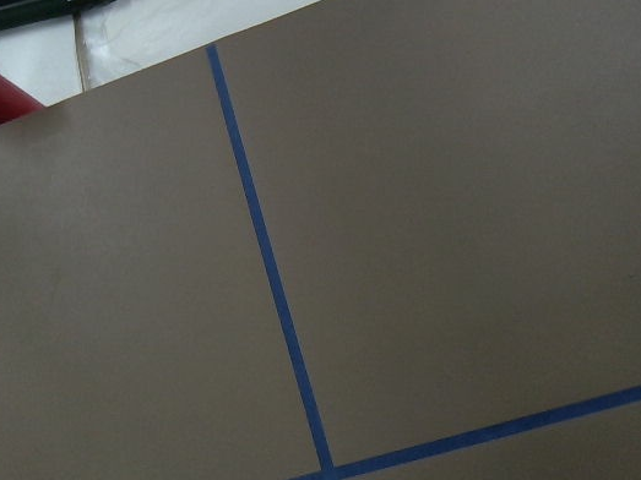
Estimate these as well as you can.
The actual distance between the surface at (596,135) and the surface at (403,276) is close to 18.8 cm.
The estimated depth of the surface at (357,81) from the camera is 50.6 cm.
The camera sees the surface at (403,276) at a depth of 46.1 cm.
The direct distance between the surface at (272,34) and the surface at (340,356) works out to 30.0 cm.
Looking through the camera, the surface at (340,356) is about 45.4 cm away.
Between the surface at (357,81) and the surface at (492,427), the distance is 30.6 cm.
